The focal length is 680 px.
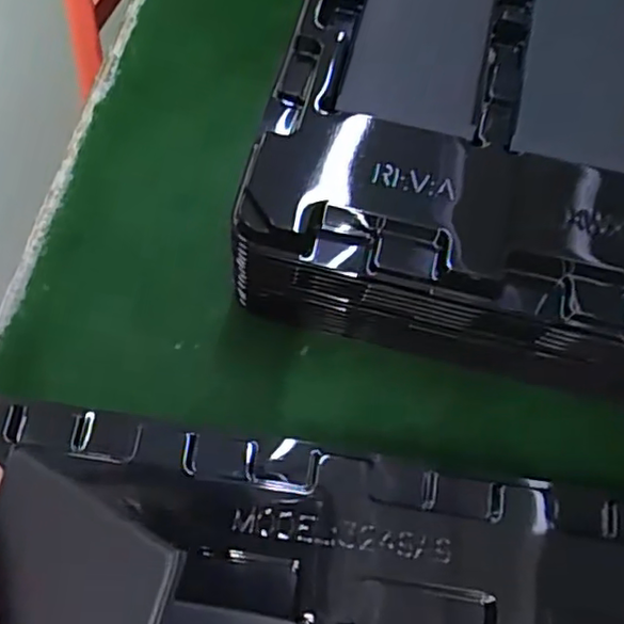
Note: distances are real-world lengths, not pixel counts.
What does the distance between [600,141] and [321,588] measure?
0.176 m

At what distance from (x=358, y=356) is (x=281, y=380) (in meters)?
0.032

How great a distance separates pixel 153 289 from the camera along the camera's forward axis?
0.280m

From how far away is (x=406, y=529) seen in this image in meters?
0.227

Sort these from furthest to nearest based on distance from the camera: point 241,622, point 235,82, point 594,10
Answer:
point 235,82
point 594,10
point 241,622

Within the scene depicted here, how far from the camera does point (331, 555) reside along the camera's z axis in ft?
0.733

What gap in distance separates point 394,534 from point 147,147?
0.193 m

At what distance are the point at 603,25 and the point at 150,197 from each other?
7.50 inches

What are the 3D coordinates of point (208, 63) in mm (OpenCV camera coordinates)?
(-48, -115, 314)

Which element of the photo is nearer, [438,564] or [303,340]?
[438,564]

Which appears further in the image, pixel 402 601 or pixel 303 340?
pixel 303 340

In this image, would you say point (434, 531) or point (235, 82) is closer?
point (434, 531)

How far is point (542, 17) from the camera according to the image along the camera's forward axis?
0.861 feet

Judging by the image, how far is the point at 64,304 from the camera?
27.4 cm

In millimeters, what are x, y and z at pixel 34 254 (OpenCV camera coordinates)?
(-115, -24, 279)

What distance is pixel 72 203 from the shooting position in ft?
0.955

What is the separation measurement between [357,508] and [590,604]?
79mm

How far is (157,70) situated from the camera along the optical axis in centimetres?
31.5

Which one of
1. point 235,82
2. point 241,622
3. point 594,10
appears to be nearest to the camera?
point 241,622

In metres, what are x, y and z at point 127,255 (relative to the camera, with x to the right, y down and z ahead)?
(-0.077, -0.024, 0.284)

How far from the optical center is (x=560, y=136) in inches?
9.36

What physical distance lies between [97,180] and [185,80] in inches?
2.50

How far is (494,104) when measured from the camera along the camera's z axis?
24.1cm
